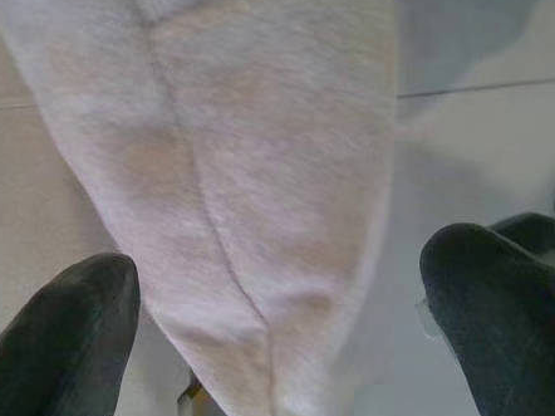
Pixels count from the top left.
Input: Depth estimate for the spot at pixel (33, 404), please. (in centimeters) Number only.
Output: 5.8
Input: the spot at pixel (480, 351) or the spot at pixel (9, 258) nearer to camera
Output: spot at pixel (480, 351)
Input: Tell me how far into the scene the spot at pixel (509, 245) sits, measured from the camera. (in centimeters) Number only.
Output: 9.0
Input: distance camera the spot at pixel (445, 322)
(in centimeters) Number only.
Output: 9.8
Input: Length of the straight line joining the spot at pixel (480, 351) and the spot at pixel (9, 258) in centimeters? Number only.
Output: 27.6
